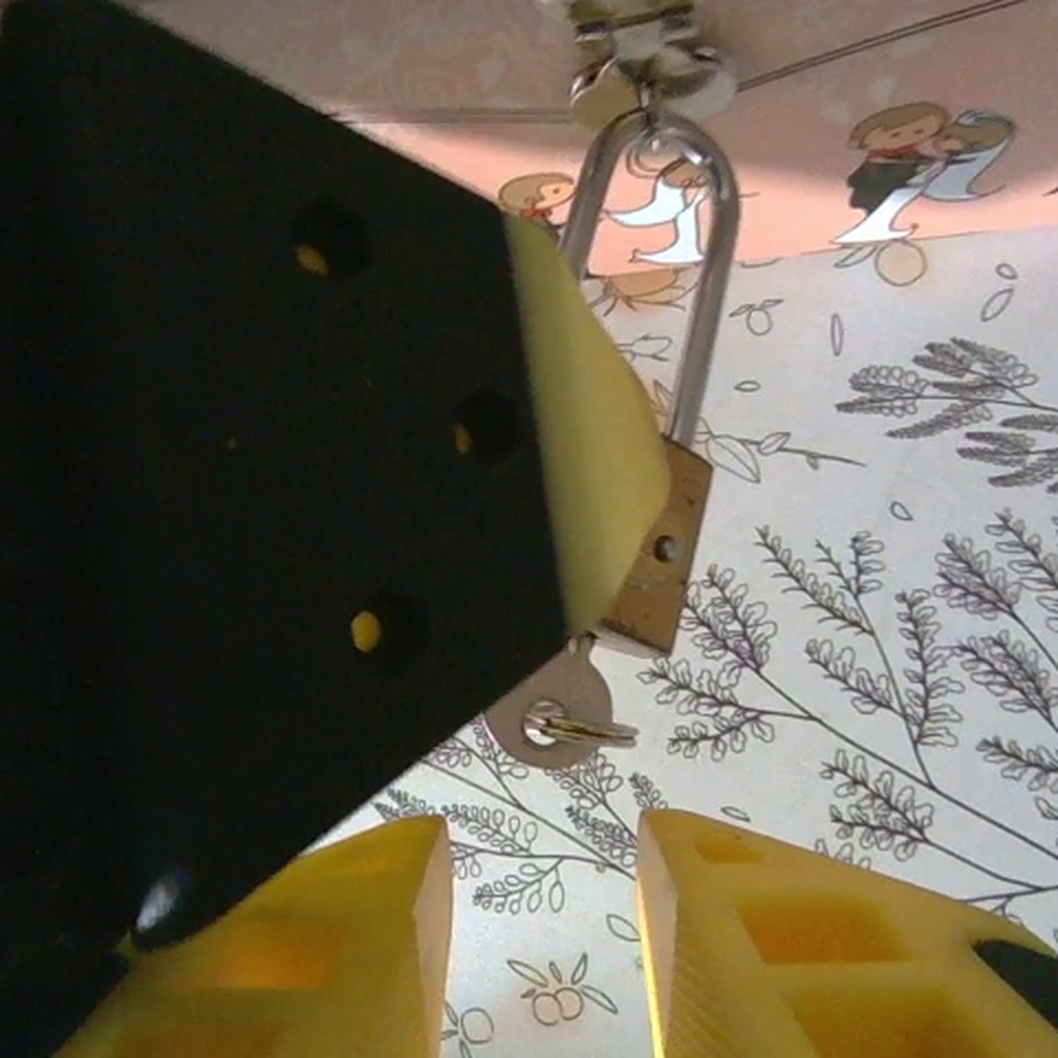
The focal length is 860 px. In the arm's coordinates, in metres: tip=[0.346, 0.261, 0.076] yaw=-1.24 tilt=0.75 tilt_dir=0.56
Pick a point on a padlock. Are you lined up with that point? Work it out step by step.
Padlock: pixel (668, 545)
Going straight down, the gripper lands at: (615, 826)
Offset right in the image ≈ 0.016 m
Offset up in the image ≈ 0.036 m
Image right, in the arm's axes = (cos(yaw), sin(yaw)) = (cos(-1.24), sin(-1.24)) = (0.325, -0.946)
Image up, in the arm's axes = (-sin(yaw), cos(yaw)) = (0.946, 0.325)
Move = offset right × image right + offset up × image up = 0.016 × (0.325, -0.946) + 0.036 × (0.946, 0.325) = (0.039, -0.003) m
Goal = tip + move = (0.346, 0.261) + (0.039, -0.003) = (0.385, 0.258) m
Distance to move = √(0.039² + (-0.003)²) = 0.039 m
Lined up (within 0.02 m)? 0.039 ≥ 0.02, so no
